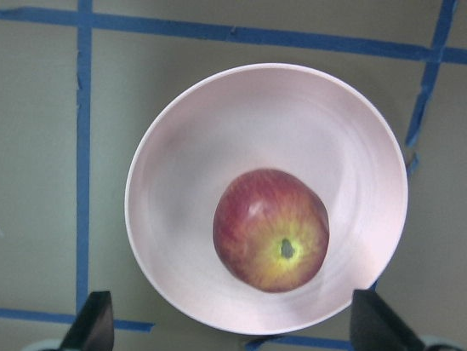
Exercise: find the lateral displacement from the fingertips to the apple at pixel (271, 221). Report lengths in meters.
0.027 m to the right.
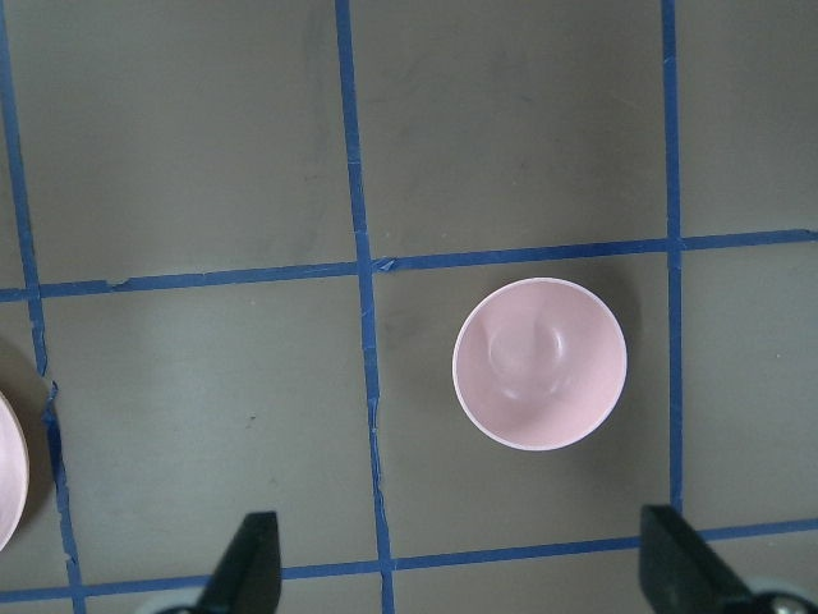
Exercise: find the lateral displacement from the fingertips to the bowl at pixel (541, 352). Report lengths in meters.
0.083 m to the right.
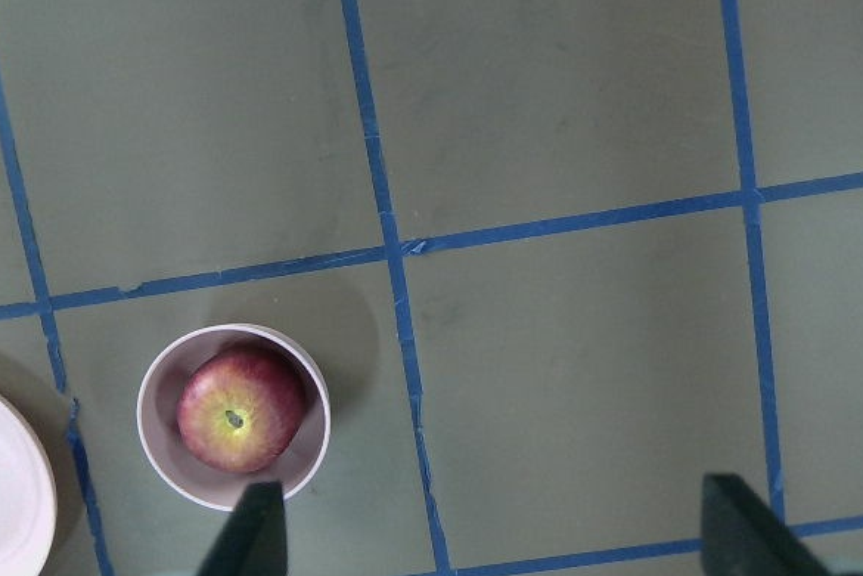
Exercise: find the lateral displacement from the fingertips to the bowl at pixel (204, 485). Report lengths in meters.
0.163 m to the left.
